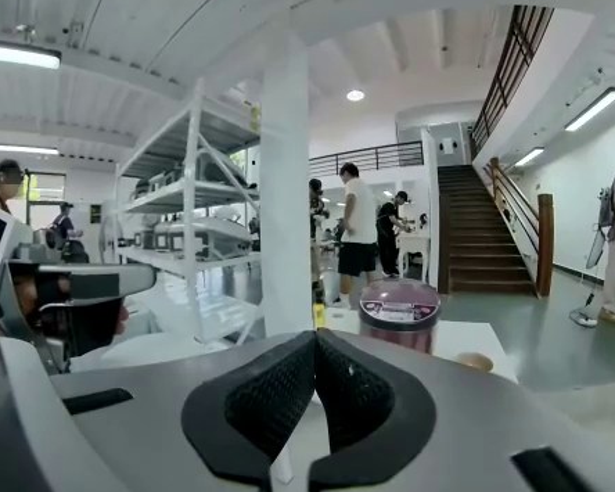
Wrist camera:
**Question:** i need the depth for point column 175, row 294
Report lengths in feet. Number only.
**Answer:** 5.5

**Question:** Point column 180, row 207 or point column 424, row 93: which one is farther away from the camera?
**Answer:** point column 424, row 93

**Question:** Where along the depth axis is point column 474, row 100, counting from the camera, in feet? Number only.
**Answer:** 14.9

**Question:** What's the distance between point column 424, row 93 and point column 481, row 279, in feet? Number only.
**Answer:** 21.2

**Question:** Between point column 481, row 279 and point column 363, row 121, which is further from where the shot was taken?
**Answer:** point column 363, row 121

